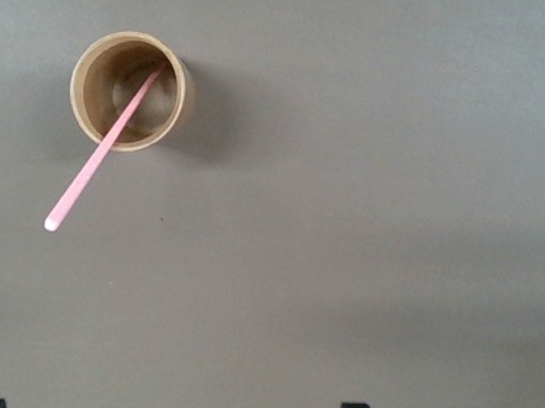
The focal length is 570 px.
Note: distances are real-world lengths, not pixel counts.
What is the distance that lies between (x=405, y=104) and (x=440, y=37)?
65 millimetres

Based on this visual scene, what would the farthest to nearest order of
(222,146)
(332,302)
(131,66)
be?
(332,302) → (222,146) → (131,66)

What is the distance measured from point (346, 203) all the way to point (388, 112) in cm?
9.1

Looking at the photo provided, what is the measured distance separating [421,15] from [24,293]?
17.89 inches

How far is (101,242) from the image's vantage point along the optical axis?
1.736ft

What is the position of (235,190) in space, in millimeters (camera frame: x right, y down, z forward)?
(-36, -13, 529)

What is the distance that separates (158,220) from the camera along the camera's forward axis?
0.529 meters

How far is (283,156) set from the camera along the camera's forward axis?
0.527 meters

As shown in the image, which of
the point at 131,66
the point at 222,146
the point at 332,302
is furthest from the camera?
the point at 332,302

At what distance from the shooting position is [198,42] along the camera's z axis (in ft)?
1.652

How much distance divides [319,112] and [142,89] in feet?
0.546

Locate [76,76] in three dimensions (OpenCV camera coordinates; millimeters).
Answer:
(-136, -88, 380)

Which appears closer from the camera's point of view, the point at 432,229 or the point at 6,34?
the point at 6,34

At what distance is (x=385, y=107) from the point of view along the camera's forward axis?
52.6cm

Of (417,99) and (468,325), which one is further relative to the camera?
(468,325)

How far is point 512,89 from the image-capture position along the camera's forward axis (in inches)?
20.92

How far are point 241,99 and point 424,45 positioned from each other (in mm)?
170

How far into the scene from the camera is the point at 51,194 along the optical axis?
0.518 meters

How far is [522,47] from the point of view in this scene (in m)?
0.525

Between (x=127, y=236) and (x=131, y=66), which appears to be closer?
(x=131, y=66)

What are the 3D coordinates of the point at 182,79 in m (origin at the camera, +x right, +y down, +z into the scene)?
(-0.063, -0.086, 0.388)

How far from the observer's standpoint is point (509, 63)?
1.729 ft

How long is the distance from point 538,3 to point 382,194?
213mm
